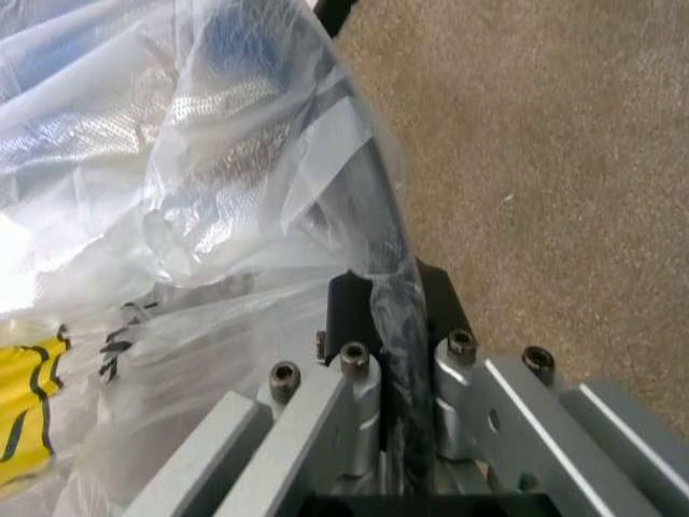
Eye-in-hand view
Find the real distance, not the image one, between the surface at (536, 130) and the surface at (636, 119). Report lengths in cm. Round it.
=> 8 cm
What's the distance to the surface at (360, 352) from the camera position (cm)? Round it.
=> 9 cm
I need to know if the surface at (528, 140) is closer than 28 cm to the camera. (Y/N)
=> N
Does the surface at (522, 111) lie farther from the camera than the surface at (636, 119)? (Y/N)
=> Y
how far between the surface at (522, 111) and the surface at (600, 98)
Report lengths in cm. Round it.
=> 6 cm
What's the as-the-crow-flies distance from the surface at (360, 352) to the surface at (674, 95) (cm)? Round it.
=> 36 cm
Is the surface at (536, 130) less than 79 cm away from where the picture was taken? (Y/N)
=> Y
